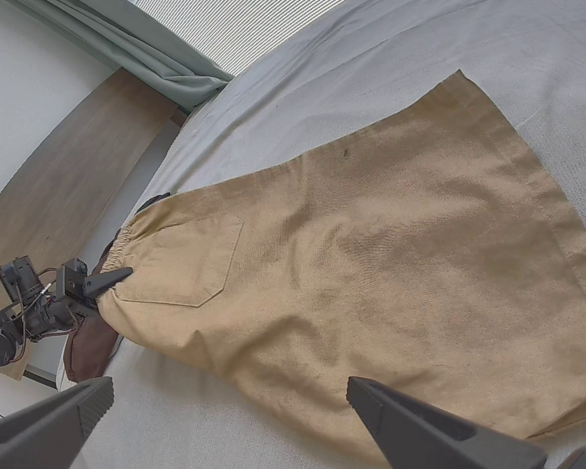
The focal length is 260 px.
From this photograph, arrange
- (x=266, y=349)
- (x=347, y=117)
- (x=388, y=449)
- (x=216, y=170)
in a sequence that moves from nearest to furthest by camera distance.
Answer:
(x=388, y=449) < (x=266, y=349) < (x=347, y=117) < (x=216, y=170)

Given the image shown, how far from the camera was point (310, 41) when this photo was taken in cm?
66.7

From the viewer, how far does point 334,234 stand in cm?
21.4

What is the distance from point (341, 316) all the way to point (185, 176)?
579mm

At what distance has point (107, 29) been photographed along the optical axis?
2.608 feet

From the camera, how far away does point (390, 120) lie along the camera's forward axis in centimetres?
23.9

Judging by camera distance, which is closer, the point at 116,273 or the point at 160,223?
the point at 116,273

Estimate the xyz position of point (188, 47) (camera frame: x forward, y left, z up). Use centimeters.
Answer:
(97.8, 43.4, 88.9)

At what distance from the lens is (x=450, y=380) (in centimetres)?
12.2

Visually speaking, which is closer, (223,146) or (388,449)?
(388,449)

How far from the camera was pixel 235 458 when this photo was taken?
154 mm

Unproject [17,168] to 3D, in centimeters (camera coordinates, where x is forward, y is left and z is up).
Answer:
(60.2, 102.1, 28.6)

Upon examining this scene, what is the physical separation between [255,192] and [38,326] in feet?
1.205

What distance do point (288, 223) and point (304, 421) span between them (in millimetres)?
162

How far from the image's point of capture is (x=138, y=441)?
21.0 centimetres

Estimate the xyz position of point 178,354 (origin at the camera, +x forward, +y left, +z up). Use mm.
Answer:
(194, 97, -106)

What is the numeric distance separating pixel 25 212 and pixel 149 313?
0.894m

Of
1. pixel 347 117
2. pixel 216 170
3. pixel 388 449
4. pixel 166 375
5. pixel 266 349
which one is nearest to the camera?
pixel 388 449

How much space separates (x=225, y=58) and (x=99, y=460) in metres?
1.489

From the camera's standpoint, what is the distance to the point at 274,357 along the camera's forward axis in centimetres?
16.9

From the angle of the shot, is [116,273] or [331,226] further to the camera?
[116,273]

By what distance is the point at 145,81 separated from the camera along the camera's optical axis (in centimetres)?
102.4

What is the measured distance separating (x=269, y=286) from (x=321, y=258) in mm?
48
